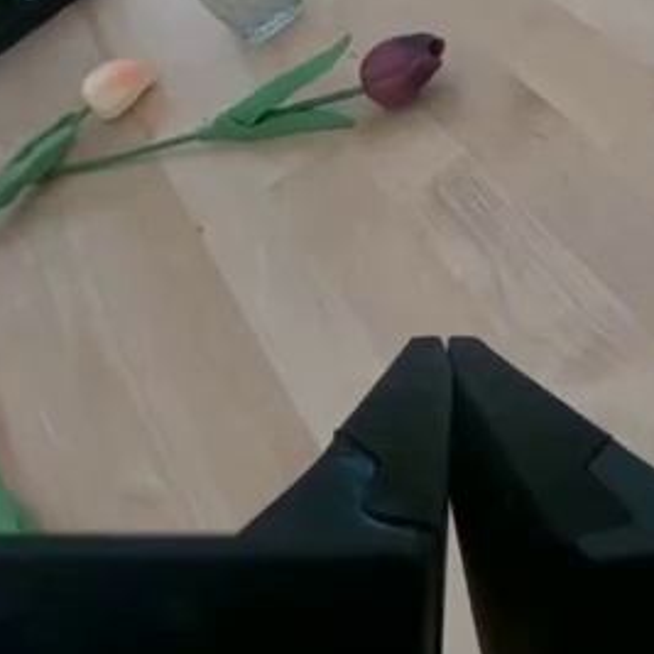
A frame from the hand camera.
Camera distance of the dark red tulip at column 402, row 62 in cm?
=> 41.6 cm
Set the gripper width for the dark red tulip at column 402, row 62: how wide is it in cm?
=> 4.4 cm
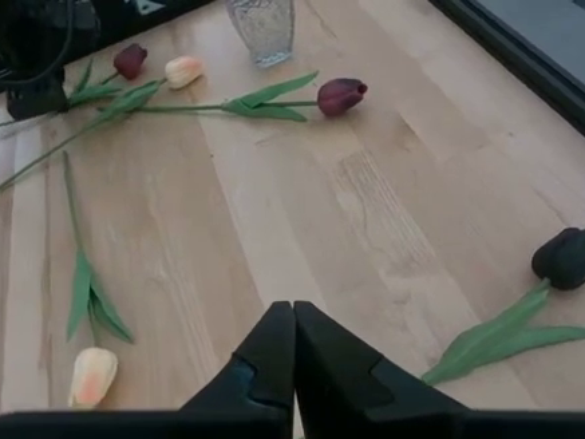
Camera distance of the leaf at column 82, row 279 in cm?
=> 38.9 cm
